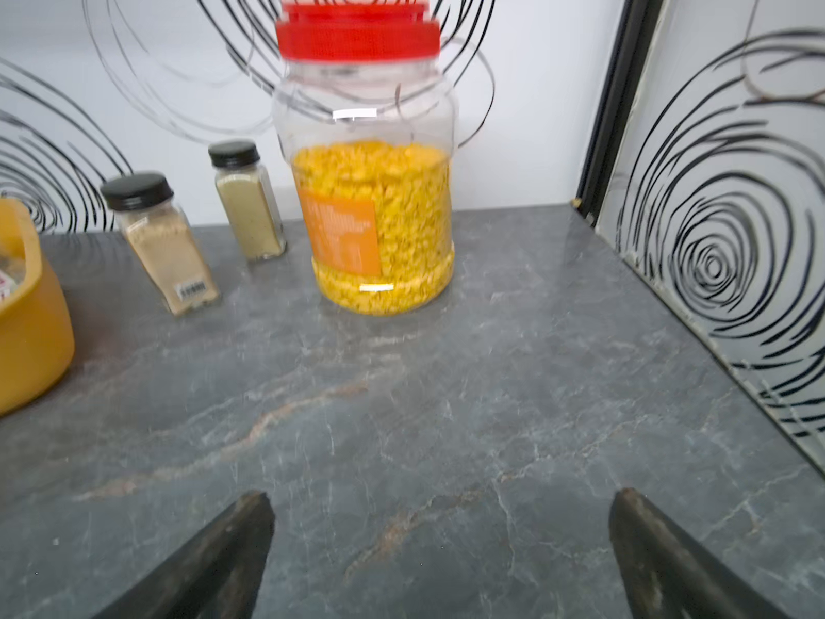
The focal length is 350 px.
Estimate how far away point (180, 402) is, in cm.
24.5
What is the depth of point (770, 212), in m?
0.28
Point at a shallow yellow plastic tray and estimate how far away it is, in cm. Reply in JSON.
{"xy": [30, 353], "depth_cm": 22.7}
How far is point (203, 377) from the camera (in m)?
0.26
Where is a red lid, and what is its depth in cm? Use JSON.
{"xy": [322, 33], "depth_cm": 19.7}
